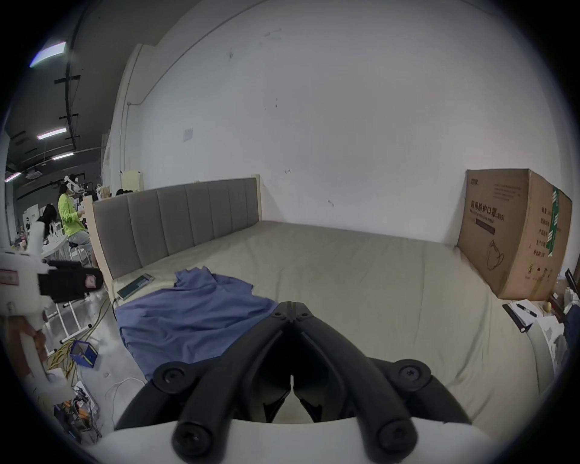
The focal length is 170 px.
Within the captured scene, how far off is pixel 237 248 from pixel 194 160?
5.045ft

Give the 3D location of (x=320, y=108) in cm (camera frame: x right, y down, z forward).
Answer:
(20.9, -83.9, 96.4)

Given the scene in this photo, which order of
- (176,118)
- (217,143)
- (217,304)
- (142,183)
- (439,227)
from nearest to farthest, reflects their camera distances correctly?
(217,304), (439,227), (217,143), (176,118), (142,183)

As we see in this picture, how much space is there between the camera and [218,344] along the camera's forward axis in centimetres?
29.0

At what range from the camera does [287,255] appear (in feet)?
2.441

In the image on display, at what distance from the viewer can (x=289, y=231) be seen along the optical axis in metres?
1.093

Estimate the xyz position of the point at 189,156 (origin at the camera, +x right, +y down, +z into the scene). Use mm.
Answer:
(-1226, -935, 1745)

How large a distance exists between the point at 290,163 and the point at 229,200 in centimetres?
51.0

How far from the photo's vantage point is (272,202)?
4.437 ft

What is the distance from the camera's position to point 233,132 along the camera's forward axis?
1.347 m

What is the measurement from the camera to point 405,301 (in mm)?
410

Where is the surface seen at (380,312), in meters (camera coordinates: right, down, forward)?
(0.241, 0.214, 0.386)

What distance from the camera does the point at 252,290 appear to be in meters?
0.509

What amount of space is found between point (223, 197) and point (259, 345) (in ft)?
3.520

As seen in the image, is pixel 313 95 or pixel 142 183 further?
pixel 142 183

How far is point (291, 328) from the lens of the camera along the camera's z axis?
0.085m

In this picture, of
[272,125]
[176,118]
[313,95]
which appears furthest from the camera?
[176,118]

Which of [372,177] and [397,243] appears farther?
[372,177]

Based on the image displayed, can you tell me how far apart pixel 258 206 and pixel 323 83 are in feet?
3.514

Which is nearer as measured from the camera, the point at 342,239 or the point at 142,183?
the point at 342,239

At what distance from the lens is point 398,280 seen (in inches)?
20.17

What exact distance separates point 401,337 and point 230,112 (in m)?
1.879

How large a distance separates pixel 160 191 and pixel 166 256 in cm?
32.1
